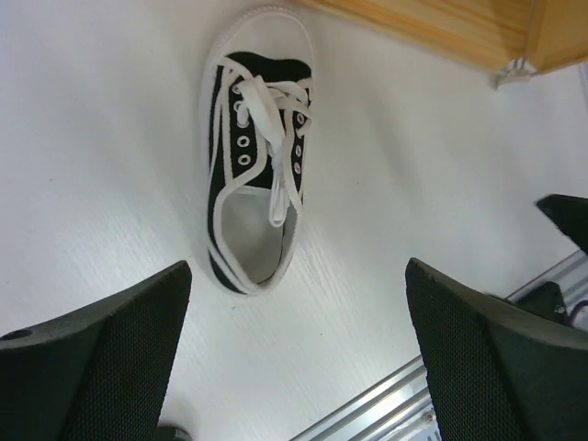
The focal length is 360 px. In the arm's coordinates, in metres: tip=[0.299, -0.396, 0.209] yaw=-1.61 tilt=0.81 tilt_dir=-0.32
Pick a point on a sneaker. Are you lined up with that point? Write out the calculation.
Sneaker: pixel (255, 94)
Spot straight below the gripper: (238, 219)
Error right in the picture ≈ 0.002 m
Error up in the picture ≈ 0.093 m
Picture right, in the arm's axes = (cos(yaw), sin(yaw)) = (cos(-1.61), sin(-1.61)) = (-0.039, -0.999)
Picture up, in the arm's axes = (-sin(yaw), cos(yaw)) = (0.999, -0.039)
Move = error right × picture right + error up × picture up = 0.002 × (-0.039, -0.999) + 0.093 × (0.999, -0.039) = (0.093, -0.006) m
New position = tip + move = (0.299, -0.396) + (0.093, -0.006) = (0.392, -0.402) m
Distance to move = √(0.093² + (-0.006)²) = 0.093 m
Lined up (within 0.02 m)? 0.093 ≥ 0.02, so no
